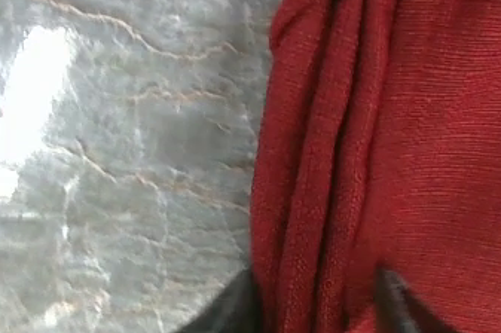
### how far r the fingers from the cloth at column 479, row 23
The cloth is located 7.4 centimeters from the end effector's fingertips.

